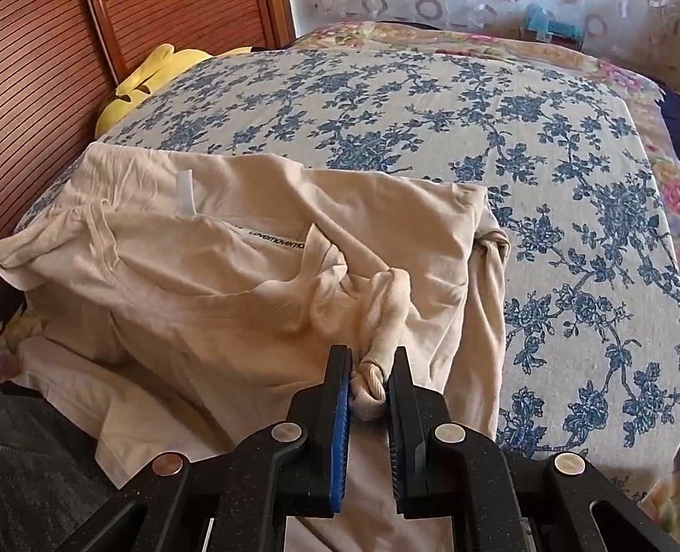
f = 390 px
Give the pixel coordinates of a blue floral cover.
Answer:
[497, 127]
